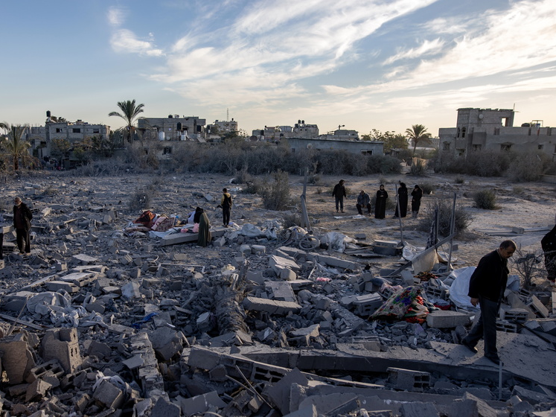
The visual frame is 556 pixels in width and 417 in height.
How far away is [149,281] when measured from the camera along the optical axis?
273 inches

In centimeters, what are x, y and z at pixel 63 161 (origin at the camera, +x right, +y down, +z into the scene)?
(-1955, -431, 3625)

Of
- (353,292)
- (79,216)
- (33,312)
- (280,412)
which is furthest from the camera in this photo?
(79,216)

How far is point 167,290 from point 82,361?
2.63m

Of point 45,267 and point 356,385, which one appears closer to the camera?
point 356,385

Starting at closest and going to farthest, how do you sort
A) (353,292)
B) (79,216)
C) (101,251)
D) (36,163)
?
(353,292), (101,251), (79,216), (36,163)

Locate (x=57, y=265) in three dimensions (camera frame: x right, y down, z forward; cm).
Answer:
(-420, 108, 757)

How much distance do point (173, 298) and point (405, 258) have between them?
509cm

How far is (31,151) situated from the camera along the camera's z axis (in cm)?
3974

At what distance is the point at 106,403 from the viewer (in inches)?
139

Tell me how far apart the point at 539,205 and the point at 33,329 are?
65.5ft

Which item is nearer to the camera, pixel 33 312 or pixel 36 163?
pixel 33 312

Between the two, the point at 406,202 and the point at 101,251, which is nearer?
the point at 101,251

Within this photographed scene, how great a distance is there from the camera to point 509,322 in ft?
17.5

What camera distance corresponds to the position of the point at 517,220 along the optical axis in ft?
47.6

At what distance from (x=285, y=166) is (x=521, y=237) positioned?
2062 centimetres

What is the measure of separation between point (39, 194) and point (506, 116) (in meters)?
38.6

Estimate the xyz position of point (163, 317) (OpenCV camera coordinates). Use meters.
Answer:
(-1.56, 1.48, 5.42)

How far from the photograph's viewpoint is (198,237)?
33.1 ft

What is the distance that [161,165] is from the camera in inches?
1239

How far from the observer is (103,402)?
3.53 meters

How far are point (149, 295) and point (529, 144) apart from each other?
38.2 meters

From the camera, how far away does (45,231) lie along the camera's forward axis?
10.6 meters
